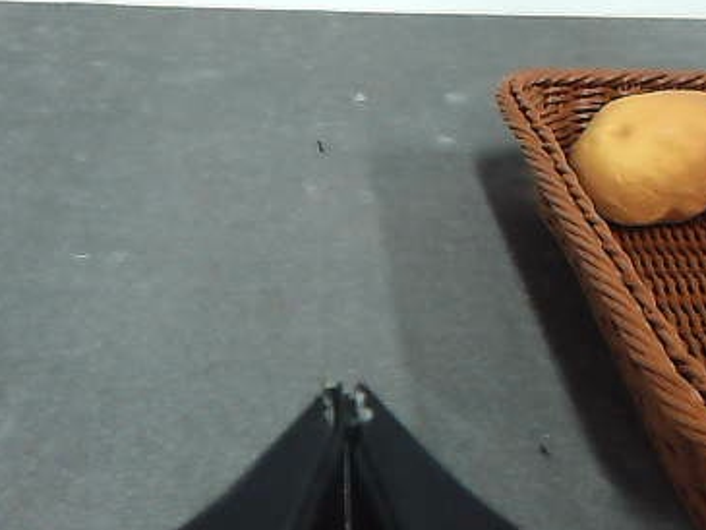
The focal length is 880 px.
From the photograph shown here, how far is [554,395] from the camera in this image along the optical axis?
1.096 ft

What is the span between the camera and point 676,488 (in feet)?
0.94

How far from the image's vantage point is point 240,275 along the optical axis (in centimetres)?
39.2

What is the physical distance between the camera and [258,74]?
0.61m

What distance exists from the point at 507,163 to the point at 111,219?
223mm

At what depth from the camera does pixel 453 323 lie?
37.0 centimetres

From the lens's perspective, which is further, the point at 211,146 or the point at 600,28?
the point at 600,28

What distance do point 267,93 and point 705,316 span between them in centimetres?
32.2

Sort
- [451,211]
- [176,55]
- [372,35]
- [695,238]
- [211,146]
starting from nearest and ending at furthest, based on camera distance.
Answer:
[695,238], [451,211], [211,146], [176,55], [372,35]

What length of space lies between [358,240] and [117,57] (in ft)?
0.98

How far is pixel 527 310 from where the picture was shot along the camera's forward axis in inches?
14.99

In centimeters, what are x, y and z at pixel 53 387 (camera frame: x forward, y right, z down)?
(32.4, -11.0, 4.5)

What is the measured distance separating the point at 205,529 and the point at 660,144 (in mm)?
347

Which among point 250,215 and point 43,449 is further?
point 250,215

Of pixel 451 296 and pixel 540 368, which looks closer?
pixel 540 368

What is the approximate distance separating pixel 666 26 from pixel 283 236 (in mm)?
483

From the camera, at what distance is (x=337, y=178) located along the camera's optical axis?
1.571 ft

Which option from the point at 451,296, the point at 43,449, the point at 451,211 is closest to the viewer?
the point at 43,449

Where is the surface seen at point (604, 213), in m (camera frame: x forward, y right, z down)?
(0.408, 0.117, -0.024)

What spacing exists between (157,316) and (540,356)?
157 millimetres

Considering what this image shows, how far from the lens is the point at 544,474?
0.30 m

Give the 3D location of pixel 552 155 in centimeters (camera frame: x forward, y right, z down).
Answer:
(36.8, 8.4, -4.6)

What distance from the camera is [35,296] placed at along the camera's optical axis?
1.217ft
